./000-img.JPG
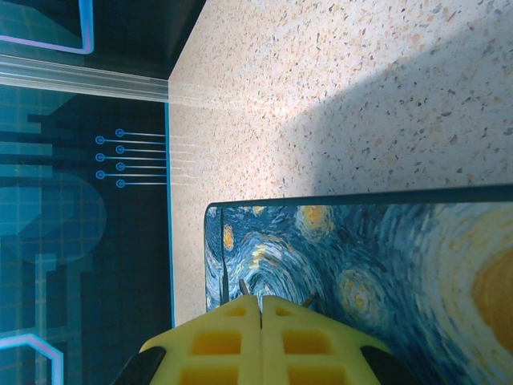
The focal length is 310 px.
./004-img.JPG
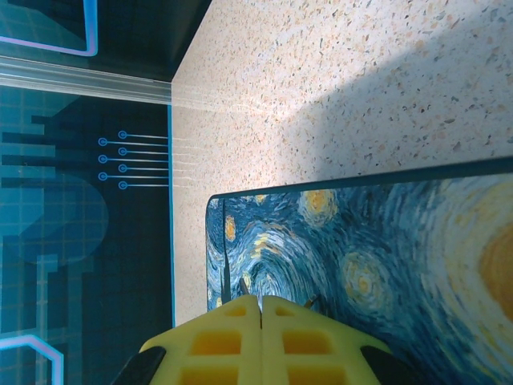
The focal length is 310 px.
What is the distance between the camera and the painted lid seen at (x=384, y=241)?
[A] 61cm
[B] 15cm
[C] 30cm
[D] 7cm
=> [D] 7cm
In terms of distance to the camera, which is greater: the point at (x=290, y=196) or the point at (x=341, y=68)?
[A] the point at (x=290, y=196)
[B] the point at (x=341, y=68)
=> [B] the point at (x=341, y=68)
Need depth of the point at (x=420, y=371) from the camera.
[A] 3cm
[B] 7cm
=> [B] 7cm
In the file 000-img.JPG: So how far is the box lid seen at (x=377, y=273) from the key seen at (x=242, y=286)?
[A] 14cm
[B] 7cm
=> [B] 7cm
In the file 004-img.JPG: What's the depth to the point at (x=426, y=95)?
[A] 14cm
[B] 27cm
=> [A] 14cm
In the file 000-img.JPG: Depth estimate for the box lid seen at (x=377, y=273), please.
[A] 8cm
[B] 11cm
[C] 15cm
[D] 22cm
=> [A] 8cm
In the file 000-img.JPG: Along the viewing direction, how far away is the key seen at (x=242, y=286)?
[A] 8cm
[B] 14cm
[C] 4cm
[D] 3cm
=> [B] 14cm
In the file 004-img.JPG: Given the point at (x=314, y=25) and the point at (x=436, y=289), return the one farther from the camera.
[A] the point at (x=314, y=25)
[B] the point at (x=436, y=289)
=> [A] the point at (x=314, y=25)
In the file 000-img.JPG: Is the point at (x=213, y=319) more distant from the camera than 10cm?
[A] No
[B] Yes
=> [A] No
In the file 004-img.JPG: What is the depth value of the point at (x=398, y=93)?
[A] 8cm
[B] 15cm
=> [B] 15cm
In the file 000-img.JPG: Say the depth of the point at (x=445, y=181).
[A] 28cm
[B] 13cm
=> [B] 13cm
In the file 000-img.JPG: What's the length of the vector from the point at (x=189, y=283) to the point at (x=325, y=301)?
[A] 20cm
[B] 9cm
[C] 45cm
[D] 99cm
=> [C] 45cm
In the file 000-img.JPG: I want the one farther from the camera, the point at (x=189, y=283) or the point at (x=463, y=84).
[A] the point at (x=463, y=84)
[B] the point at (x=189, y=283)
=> [B] the point at (x=189, y=283)
